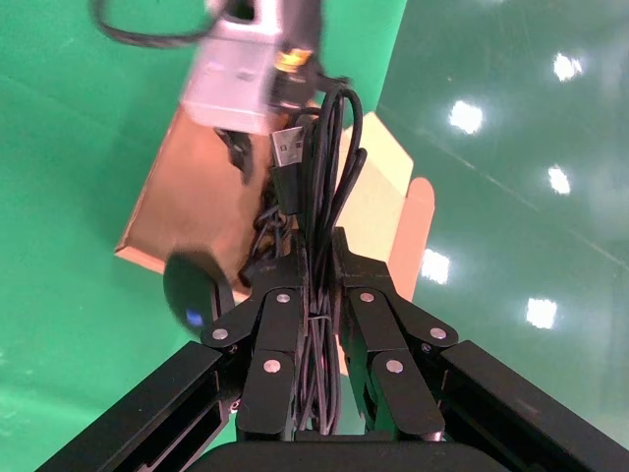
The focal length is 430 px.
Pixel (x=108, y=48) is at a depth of 42.1 centimetres.
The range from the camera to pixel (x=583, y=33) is 98.7 centimetres.
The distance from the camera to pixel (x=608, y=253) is 99.2 centimetres.
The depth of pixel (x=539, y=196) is 85.3 centimetres.
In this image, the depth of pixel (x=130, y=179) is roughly 42.4 centimetres.
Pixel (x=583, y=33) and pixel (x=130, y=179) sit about 104.5 centimetres from each other.
